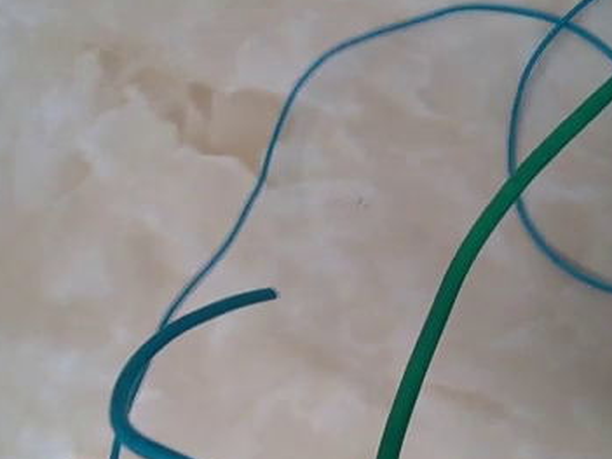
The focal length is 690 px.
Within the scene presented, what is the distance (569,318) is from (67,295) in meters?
0.16

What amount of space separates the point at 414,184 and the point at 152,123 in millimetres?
90

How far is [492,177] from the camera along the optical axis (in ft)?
0.66

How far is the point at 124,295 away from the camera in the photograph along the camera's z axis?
225 millimetres

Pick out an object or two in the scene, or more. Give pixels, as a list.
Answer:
- green cable (520,178)

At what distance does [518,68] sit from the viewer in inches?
8.07

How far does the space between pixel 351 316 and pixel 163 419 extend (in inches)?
2.63

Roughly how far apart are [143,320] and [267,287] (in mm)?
42

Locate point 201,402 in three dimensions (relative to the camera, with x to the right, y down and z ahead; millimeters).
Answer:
(-32, 53, 210)

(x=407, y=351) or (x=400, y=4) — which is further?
(x=400, y=4)

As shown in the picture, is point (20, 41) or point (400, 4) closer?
point (400, 4)

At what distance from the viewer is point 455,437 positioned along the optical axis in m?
0.19

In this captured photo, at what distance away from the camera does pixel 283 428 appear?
20.1 centimetres

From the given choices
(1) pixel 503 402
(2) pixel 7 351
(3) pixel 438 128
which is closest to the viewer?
(1) pixel 503 402

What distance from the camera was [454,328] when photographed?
0.635ft

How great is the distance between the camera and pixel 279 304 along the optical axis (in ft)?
0.69

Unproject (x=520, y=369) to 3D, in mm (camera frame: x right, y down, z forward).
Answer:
(60, 39, 186)

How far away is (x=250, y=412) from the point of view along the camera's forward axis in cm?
20.5
